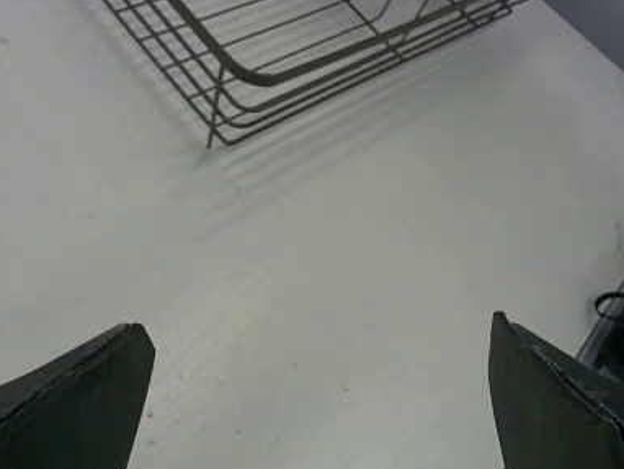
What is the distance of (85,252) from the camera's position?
405 mm

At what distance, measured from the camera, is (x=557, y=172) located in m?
0.579

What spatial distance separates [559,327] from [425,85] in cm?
24.5

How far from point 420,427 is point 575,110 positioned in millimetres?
386

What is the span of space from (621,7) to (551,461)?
2.449ft

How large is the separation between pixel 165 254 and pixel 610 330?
351mm

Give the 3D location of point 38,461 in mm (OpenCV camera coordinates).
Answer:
(-42, 35, 99)

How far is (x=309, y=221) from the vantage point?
1.535 feet

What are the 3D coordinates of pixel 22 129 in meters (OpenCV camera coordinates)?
(-0.192, -0.069, 0.435)

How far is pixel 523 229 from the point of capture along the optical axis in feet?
1.739

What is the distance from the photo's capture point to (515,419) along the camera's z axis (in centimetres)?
12.4

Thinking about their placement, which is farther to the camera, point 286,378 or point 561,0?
point 561,0

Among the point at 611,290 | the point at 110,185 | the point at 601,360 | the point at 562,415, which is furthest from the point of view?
the point at 611,290

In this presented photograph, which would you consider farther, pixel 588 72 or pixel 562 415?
pixel 588 72

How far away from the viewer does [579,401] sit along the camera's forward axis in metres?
0.096

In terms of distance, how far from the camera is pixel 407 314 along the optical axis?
45.4cm

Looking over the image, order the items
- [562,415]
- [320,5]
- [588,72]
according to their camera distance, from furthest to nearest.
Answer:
[588,72] → [320,5] → [562,415]

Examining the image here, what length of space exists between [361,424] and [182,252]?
0.162m

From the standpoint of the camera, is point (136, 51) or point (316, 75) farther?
point (316, 75)

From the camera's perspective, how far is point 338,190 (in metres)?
0.490

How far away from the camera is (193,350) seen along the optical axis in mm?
394

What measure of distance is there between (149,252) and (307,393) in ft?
0.448

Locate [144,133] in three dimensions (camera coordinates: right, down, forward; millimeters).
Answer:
(-118, -71, 462)
